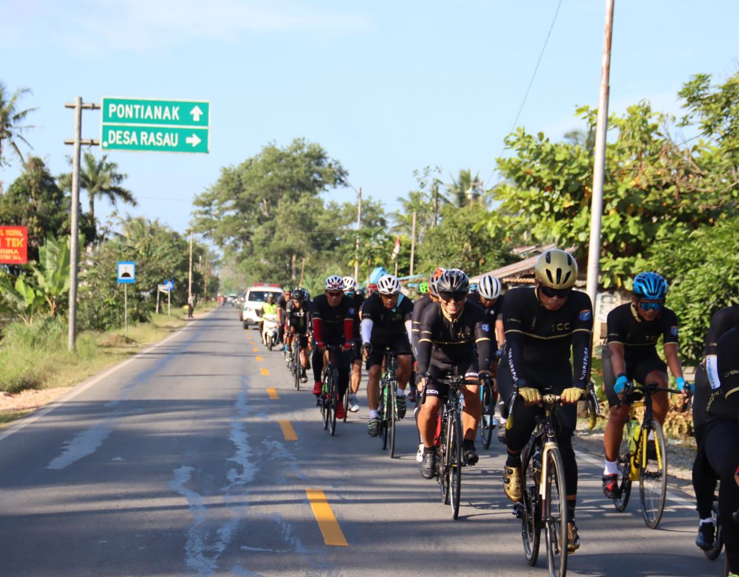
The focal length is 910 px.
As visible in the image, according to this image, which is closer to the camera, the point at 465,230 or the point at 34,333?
the point at 34,333

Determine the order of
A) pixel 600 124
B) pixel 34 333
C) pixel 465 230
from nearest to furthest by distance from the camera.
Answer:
pixel 600 124 → pixel 34 333 → pixel 465 230

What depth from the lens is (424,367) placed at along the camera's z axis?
819 centimetres

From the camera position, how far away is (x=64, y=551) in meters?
5.99

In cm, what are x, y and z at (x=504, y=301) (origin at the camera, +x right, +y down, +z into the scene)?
(92, 9, 621)

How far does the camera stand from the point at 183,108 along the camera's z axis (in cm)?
2166

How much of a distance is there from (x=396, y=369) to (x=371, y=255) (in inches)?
1431

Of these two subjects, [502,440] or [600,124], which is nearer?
[502,440]

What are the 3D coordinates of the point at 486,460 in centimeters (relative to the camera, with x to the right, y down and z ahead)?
(131, 193, 1027)

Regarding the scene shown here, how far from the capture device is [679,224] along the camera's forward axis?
14966mm

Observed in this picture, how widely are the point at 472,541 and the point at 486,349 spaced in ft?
6.25

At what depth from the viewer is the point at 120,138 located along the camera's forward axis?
21703 mm

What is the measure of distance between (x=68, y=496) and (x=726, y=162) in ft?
36.4

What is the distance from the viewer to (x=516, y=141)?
15471 mm

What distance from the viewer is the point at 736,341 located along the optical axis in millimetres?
4398

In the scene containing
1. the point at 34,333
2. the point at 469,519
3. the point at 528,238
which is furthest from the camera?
the point at 34,333

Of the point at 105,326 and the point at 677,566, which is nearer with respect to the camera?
the point at 677,566

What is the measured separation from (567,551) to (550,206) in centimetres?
1127

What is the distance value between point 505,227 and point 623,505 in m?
9.17

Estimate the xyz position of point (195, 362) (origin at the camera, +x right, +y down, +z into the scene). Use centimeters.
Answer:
(-450, 191, 2360)

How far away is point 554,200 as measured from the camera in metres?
15.9

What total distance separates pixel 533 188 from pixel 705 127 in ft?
9.69

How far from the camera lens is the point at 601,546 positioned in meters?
6.67
